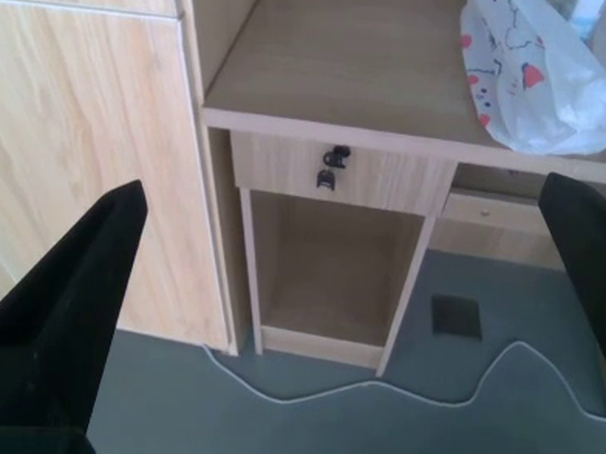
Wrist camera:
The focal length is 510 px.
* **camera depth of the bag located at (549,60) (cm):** 47
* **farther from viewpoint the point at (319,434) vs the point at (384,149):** point at (319,434)
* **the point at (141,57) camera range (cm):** 53
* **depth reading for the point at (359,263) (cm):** 105
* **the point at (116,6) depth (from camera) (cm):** 49
